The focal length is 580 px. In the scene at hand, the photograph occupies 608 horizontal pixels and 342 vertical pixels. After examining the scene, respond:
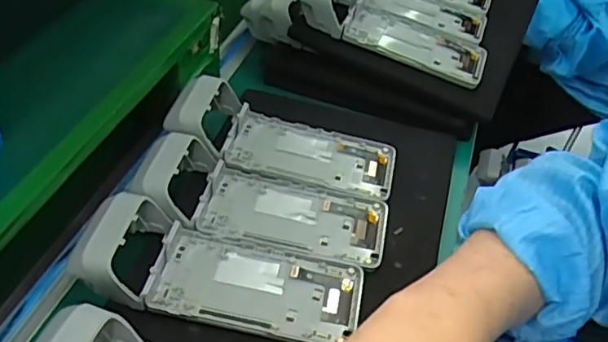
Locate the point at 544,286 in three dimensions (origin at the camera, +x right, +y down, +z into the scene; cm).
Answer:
(14.8, 7.1, 35.9)

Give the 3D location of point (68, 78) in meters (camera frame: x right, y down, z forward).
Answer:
(-0.195, -0.077, 0.484)

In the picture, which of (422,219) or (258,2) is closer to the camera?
(422,219)

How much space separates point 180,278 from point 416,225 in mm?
218

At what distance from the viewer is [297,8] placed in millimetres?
636

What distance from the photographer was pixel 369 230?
20.57 inches

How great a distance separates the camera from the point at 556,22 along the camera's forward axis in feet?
2.806

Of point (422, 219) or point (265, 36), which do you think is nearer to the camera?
point (422, 219)

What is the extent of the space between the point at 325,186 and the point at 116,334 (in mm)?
236

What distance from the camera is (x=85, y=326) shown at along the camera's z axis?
0.363m

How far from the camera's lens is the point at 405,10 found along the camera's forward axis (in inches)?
27.04

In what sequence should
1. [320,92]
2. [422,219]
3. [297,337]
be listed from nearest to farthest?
[297,337], [422,219], [320,92]

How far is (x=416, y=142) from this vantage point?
0.617 meters

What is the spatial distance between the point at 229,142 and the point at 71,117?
0.480 ft

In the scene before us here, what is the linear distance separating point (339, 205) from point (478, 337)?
0.769ft

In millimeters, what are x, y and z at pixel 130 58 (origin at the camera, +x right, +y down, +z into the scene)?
(-151, -99, 509)

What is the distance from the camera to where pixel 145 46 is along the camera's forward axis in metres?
0.523

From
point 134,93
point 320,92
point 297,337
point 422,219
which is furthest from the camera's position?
point 320,92

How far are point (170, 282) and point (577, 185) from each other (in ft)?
1.012

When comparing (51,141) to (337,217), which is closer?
(51,141)

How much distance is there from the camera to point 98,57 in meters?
0.503

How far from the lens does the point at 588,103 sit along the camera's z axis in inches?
41.38

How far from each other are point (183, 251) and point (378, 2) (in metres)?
0.382
